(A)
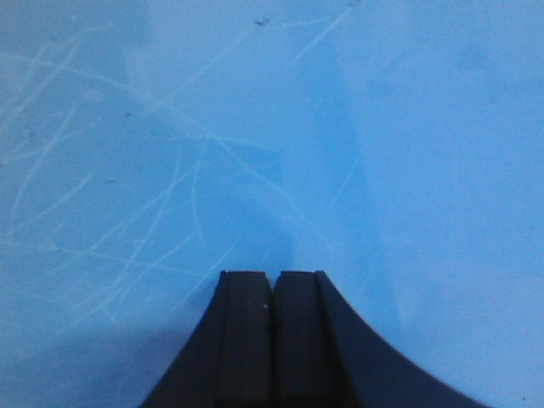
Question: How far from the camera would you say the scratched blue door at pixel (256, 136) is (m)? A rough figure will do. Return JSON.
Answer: {"estimate_m": 0.12}

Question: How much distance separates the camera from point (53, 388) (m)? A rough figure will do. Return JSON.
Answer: {"estimate_m": 0.12}

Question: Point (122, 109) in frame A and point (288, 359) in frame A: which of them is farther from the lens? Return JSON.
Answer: {"estimate": "point (122, 109) in frame A"}

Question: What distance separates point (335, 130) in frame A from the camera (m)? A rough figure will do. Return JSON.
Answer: {"estimate_m": 0.12}

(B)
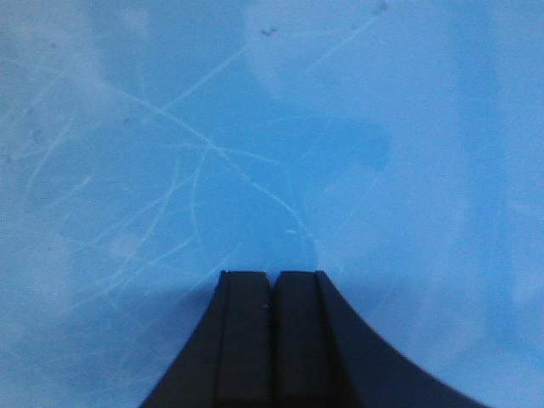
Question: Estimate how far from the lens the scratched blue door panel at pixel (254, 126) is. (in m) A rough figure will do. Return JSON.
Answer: {"estimate_m": 0.11}

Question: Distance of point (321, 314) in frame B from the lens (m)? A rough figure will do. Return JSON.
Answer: {"estimate_m": 0.10}

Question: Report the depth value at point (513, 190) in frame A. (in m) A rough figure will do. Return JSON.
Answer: {"estimate_m": 0.13}

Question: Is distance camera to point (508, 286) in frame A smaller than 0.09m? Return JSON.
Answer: {"estimate": false}

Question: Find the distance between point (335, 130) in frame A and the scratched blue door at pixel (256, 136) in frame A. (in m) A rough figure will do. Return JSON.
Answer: {"estimate_m": 0.02}

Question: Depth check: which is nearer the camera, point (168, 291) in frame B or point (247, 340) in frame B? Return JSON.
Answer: {"estimate": "point (247, 340) in frame B"}

